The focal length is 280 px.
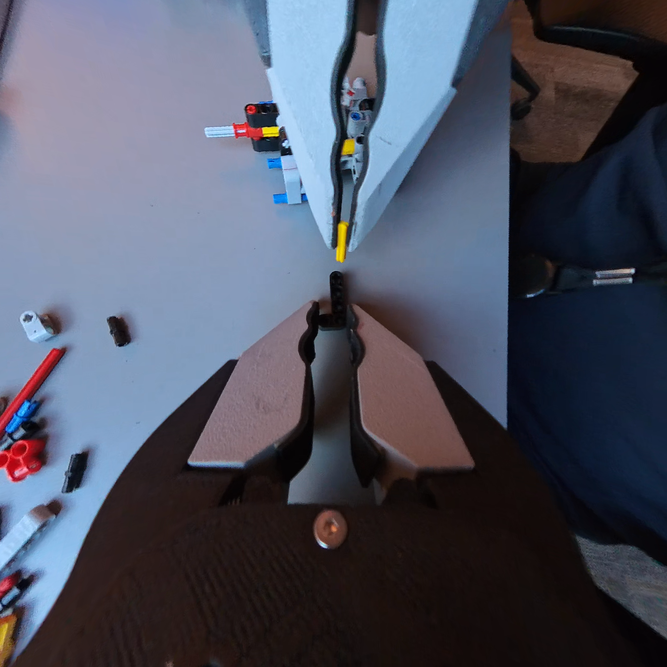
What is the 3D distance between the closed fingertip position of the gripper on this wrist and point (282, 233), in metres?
0.055

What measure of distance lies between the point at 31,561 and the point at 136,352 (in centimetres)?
9.7

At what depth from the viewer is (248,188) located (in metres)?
0.171

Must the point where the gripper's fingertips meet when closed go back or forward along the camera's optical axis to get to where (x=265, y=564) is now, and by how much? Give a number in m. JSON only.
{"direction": "back", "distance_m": 0.107}

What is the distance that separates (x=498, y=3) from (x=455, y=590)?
0.138 metres

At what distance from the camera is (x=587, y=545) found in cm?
74.6

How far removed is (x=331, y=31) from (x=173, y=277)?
128 millimetres

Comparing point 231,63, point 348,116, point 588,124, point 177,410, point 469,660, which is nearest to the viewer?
point 469,660

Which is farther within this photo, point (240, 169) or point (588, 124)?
point (588, 124)

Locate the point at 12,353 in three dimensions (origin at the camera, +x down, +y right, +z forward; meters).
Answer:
(0.010, -0.163, 0.142)

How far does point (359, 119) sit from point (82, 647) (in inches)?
8.12

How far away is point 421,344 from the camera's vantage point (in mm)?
153

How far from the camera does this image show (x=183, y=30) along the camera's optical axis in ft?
0.650

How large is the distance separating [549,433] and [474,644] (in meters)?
0.225

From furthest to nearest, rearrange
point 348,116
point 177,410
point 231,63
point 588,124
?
point 588,124, point 231,63, point 348,116, point 177,410

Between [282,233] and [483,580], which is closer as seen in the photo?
[483,580]

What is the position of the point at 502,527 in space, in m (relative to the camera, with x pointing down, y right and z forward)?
(0.037, 0.032, 0.053)

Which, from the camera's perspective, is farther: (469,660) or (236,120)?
(236,120)

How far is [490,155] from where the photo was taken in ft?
0.606

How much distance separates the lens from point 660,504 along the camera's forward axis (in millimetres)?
166

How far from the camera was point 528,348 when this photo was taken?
0.687 ft

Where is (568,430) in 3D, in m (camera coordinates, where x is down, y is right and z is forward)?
(0.068, 0.165, 0.196)

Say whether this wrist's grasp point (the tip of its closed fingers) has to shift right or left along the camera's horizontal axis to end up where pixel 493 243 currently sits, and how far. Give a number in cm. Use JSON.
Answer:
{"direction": "right", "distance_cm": 9.7}

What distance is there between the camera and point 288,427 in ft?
0.238

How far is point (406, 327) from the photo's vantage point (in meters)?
0.155

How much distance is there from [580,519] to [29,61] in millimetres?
520

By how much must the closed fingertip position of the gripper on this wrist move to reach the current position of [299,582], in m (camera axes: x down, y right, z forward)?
(0.054, -0.005, -0.109)
